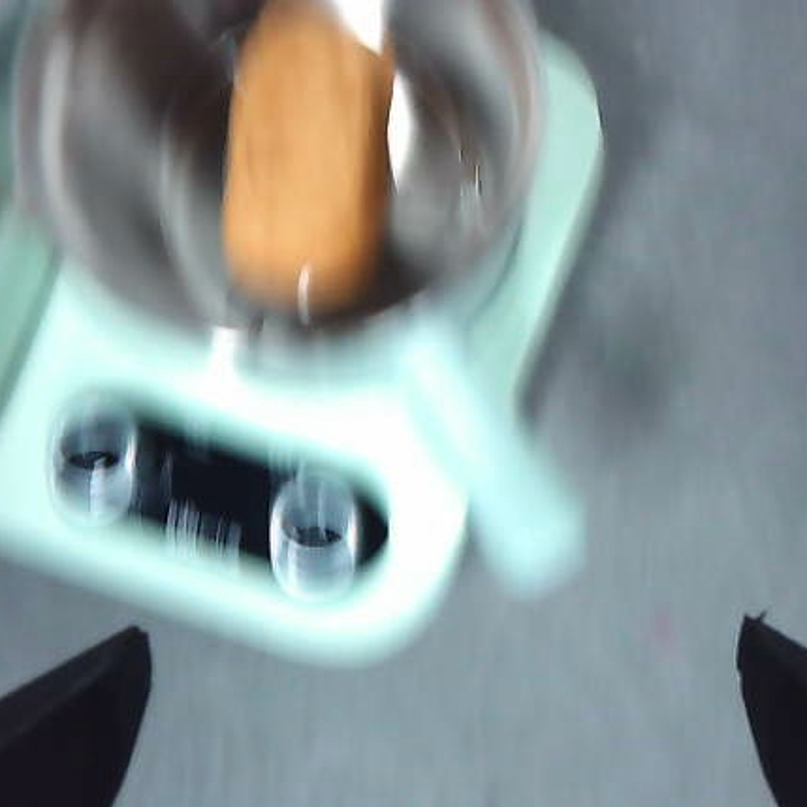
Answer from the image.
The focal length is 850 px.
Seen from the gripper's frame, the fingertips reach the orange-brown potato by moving 0.041 metres left, 0.062 metres up and 0.162 metres forward.
